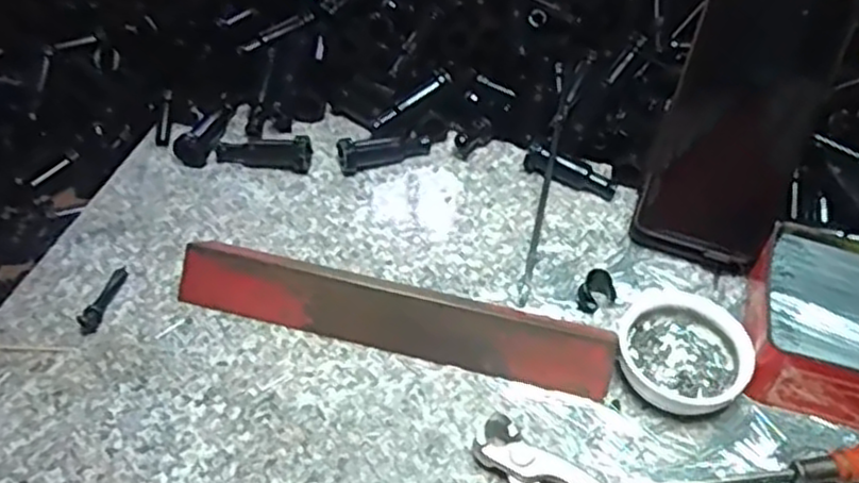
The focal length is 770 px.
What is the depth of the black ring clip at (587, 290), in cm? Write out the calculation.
Endpoints: (592, 268), (592, 314)
True size ≈ 2.7 cm
Size in pixels = 314 - 268 = 46 px
Depth = focal length · true size / size in pixels = 770 · 2.7 / 46 = 45.2 cm
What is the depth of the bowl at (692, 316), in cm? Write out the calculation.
Endpoints: (618, 352), (755, 352)
True size ≈ 7.8 cm
Size in pixels = 755 - 618 = 137 px
Depth = focal length · true size / size in pixels = 770 · 7.8 / 137 = 43.8 cm
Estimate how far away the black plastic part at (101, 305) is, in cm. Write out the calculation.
Endpoints: (123, 266), (82, 334)
True size ≈ 4.8 cm
Size in pixels = √((123 - 82)² + (334 - 266)²) = 79 px
Depth = focal length · true size / size in pixels = 770 · 4.8 / 79 = 46.8 cm
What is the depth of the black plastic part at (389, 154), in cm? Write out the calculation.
Endpoints: (339, 162), (428, 139)
True size ≈ 6.6 cm
Size in pixels = √((428 - 339)² + (162 - 139)²) = 92 px
Depth = focal length · true size / size in pixels = 770 · 6.6 / 92 = 55.2 cm
